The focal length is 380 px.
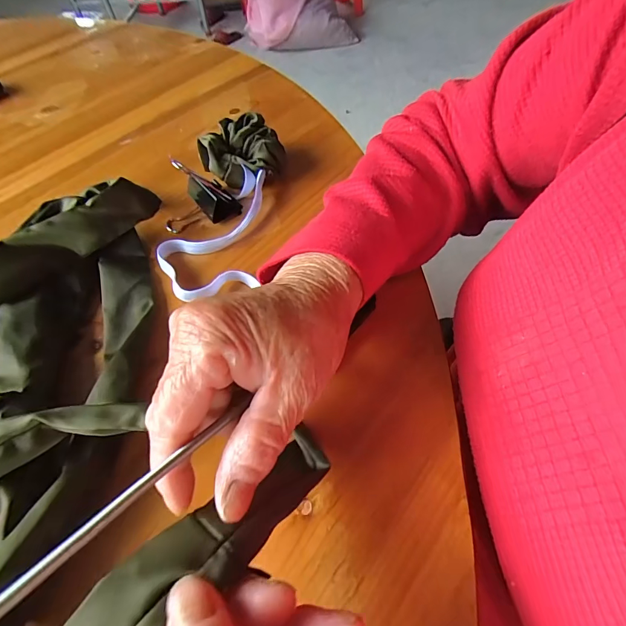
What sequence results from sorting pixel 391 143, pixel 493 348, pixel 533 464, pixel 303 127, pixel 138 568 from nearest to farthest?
pixel 138 568, pixel 533 464, pixel 493 348, pixel 391 143, pixel 303 127

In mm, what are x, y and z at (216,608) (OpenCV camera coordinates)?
(-32, 98, 125)

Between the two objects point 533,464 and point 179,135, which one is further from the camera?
point 179,135

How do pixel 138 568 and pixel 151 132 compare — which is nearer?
pixel 138 568

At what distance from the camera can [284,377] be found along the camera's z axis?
15.3cm

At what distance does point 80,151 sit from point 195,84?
0.561ft

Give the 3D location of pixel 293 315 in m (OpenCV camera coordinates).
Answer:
(-0.008, 0.001, 0.159)

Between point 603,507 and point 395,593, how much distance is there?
9.8 cm

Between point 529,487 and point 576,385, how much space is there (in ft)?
0.165

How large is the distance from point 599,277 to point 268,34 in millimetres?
2200

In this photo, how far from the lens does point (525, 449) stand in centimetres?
17.7

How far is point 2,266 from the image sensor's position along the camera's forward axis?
267 millimetres

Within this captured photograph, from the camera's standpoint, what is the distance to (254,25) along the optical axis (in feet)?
6.380

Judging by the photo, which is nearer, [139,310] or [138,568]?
[138,568]

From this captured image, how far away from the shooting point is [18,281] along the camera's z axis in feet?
0.881

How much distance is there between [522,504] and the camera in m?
0.172

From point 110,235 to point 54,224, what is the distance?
3.9 cm

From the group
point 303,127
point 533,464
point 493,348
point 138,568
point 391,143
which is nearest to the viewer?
point 138,568

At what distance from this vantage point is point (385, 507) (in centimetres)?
19.9

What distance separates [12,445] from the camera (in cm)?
18.7

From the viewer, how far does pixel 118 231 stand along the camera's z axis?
12.11 inches

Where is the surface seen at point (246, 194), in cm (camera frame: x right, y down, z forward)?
(-6.1, -10.8, 34.6)

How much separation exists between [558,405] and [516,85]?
0.183 meters
